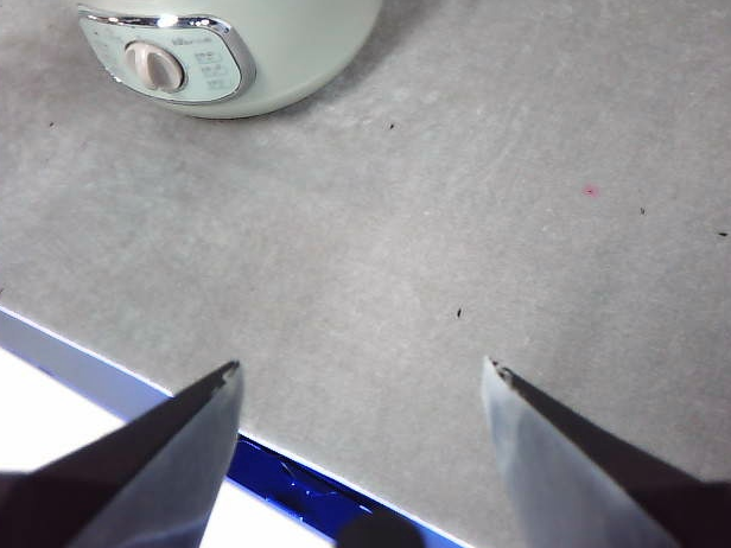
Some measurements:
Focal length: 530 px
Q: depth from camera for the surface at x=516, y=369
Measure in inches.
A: Roughly 13.4 inches from the viewpoint.
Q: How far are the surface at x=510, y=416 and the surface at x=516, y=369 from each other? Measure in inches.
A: 9.4 inches or so.
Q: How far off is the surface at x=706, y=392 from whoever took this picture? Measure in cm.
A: Estimated at 32.1 centimeters.
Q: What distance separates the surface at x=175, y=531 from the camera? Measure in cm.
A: Its depth is about 9.5 centimeters.
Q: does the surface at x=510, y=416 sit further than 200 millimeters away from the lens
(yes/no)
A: no
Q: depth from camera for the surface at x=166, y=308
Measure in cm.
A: It's about 38.7 centimeters away.
